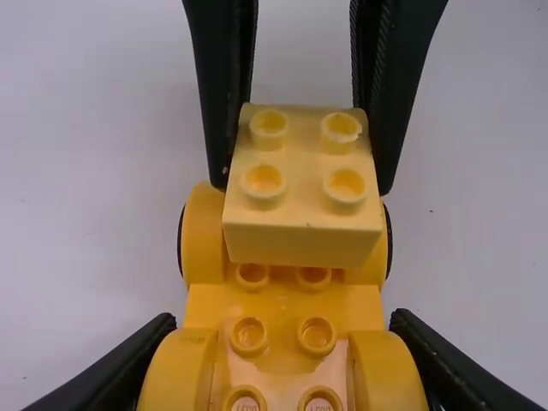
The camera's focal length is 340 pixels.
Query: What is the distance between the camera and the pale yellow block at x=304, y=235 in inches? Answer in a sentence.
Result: The pale yellow block at x=304, y=235 has a depth from the camera of 2.7 in.
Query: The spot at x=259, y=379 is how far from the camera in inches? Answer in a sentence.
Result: Seen from the camera, the spot at x=259, y=379 lies at a depth of 3.1 in.
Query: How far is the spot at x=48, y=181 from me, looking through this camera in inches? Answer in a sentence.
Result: The scene depth at the spot at x=48, y=181 is 5.6 in.
